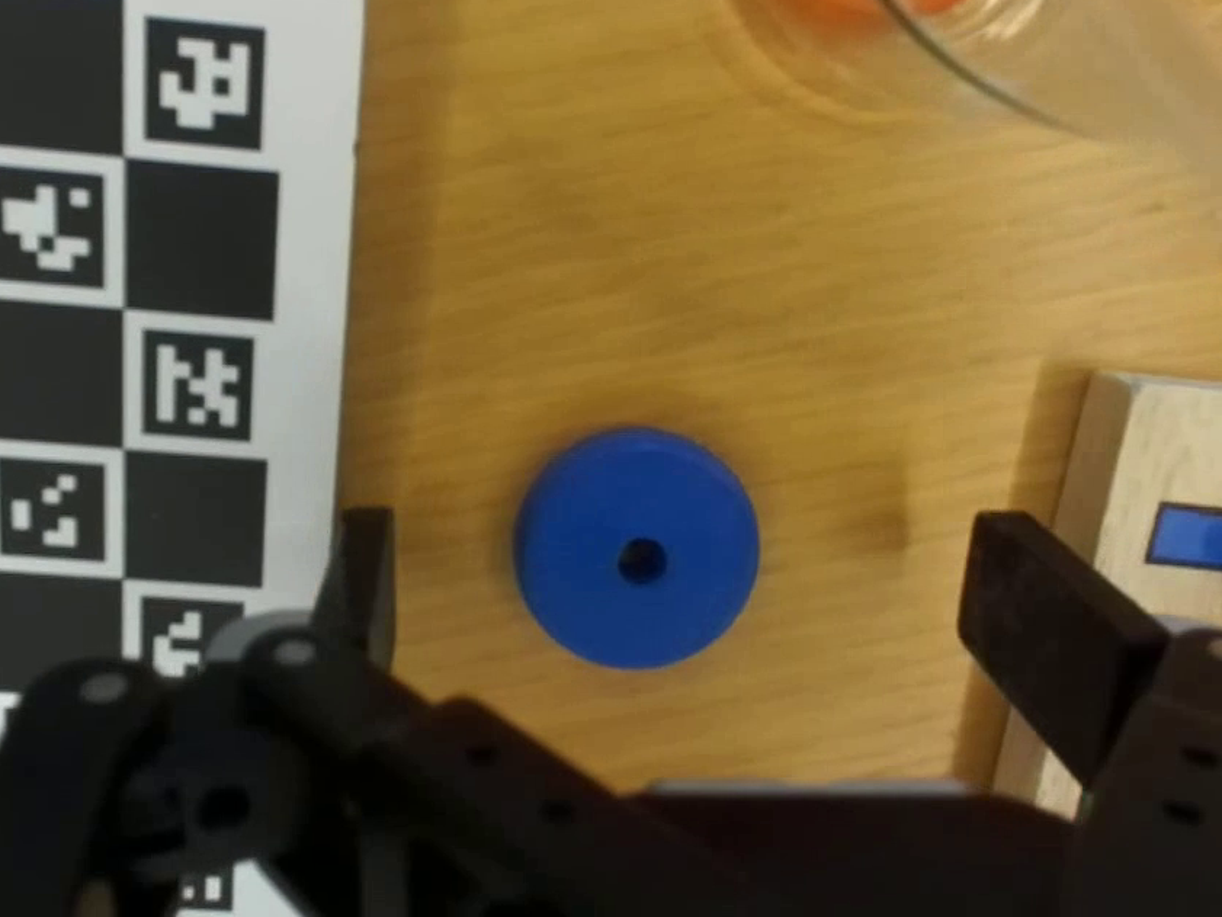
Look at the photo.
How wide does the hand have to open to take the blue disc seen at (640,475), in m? I'd estimate 0.04 meters.
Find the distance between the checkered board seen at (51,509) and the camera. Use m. Maybe 0.15 meters.
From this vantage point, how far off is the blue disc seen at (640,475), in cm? Approximately 16 centimeters.
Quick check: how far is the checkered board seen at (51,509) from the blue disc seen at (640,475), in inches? Around 3 inches.
